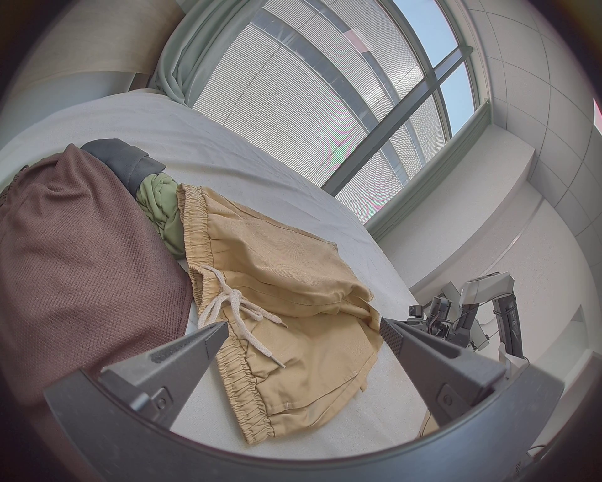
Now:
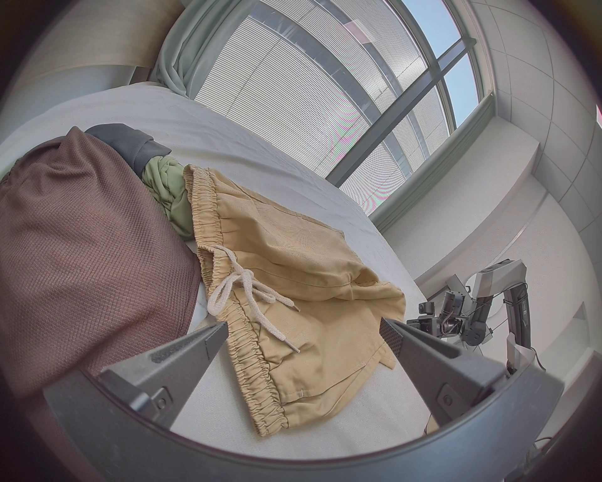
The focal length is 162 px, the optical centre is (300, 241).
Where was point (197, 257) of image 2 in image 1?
[189, 277]
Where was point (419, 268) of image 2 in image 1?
[414, 275]
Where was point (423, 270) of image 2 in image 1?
[418, 277]
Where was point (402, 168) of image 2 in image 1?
[399, 175]
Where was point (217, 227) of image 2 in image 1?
[208, 248]
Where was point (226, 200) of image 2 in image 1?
[216, 222]
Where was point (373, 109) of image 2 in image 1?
[370, 117]
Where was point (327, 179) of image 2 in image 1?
[323, 188]
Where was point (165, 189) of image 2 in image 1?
[158, 209]
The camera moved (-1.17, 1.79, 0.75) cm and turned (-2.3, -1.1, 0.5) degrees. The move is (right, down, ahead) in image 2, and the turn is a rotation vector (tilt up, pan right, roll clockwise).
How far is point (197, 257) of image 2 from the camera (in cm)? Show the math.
Match in image 1: (189, 277)
Lens distortion: too large to triangulate
Depth ≈ 16.0 cm
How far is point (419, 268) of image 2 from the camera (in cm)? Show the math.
Match in image 1: (414, 275)
Lens distortion: too large to triangulate
Depth ≈ 171.1 cm
